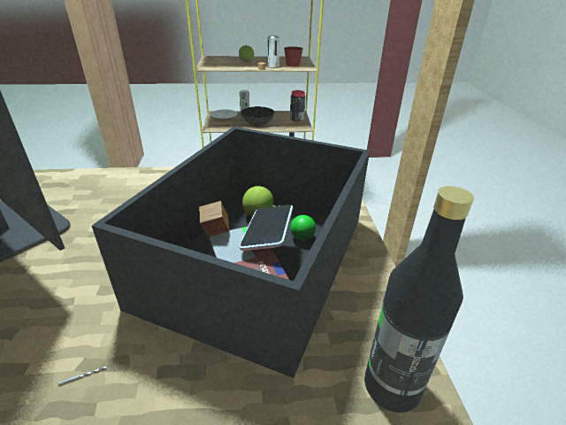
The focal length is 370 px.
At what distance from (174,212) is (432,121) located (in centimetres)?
117.2

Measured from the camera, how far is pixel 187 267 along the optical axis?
0.462 m

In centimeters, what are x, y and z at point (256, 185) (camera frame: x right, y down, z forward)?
(-6.1, -6.3, 85.0)

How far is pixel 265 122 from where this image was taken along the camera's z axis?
1.878 m

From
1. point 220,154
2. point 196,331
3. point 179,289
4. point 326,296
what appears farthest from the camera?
point 220,154

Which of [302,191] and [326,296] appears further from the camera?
[302,191]

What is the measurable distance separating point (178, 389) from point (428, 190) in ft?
7.869

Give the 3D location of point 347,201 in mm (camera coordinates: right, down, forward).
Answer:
(102, -18, 585)

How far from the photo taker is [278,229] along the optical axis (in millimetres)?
615

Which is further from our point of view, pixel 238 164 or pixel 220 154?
pixel 238 164

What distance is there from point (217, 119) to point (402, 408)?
176.4 cm

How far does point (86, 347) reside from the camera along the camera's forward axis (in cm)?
53.5

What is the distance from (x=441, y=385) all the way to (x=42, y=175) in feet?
3.310

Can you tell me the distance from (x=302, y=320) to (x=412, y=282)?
6.18 inches

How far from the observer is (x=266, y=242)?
0.582 metres

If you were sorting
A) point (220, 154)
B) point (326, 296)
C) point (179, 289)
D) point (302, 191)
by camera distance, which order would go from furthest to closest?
point (302, 191)
point (220, 154)
point (326, 296)
point (179, 289)

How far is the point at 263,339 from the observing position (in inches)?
18.95

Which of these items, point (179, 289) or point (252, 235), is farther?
point (252, 235)

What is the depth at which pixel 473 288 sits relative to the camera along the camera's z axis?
5.873 ft

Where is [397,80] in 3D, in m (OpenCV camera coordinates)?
(0.823, -0.950, 2.636)

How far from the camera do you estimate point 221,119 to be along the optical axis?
195.5 centimetres

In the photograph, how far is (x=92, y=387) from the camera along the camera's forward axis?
0.486 meters

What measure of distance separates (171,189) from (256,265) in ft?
0.647
